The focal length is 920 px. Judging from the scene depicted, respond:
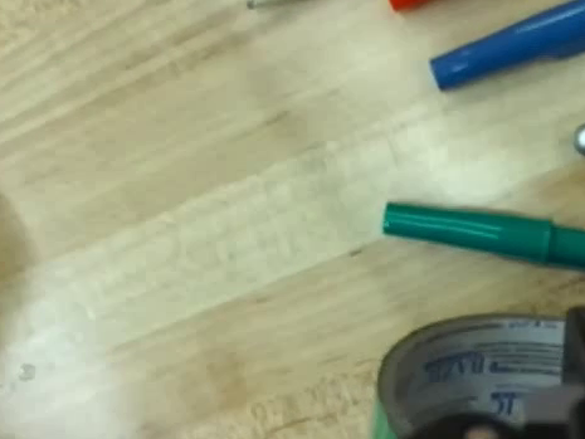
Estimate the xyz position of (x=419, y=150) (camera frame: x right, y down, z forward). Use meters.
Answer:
(0.031, -0.017, 0.222)

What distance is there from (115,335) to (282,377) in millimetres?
45

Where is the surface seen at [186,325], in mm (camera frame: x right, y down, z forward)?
(-26, 27, 242)

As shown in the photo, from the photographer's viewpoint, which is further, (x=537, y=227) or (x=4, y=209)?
(x=4, y=209)

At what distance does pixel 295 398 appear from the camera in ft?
0.775

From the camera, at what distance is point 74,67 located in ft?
0.795

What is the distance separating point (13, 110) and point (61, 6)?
0.029m

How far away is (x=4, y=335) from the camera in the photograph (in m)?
0.255

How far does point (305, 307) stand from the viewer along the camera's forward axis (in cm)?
23.3

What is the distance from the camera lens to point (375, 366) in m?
0.230

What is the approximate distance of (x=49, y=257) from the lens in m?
0.249

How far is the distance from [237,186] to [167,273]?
2.9 centimetres

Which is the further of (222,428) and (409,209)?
(222,428)

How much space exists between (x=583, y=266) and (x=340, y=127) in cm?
6.7

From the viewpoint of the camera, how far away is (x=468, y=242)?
214 mm

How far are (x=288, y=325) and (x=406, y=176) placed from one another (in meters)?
0.048

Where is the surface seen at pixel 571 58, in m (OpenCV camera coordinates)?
(0.065, -0.038, 0.210)

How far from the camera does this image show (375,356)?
23.0cm

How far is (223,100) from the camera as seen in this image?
233 millimetres

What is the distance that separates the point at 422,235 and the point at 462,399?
0.130 ft
